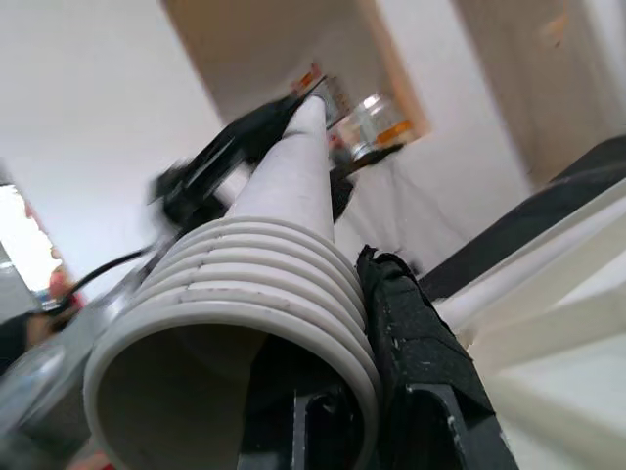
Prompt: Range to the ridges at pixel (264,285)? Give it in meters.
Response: about 0.060m

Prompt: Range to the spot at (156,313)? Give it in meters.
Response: about 0.057m

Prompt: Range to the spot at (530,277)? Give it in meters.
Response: about 0.370m

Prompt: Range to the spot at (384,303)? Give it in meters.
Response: about 0.070m

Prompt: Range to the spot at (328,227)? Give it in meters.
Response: about 0.104m

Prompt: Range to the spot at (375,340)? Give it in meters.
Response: about 0.069m

